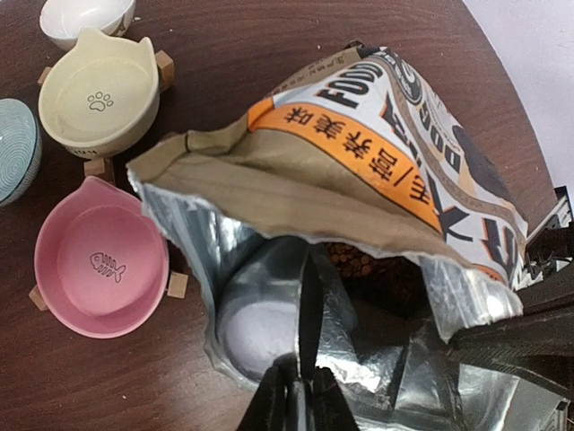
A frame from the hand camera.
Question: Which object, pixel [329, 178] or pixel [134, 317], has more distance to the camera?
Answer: It's pixel [134, 317].

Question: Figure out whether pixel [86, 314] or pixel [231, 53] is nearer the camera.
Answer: Pixel [86, 314], by the look of it.

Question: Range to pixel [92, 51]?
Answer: Close to 23.1 centimeters.

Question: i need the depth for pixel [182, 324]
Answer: Somewhere near 27.7 centimeters.

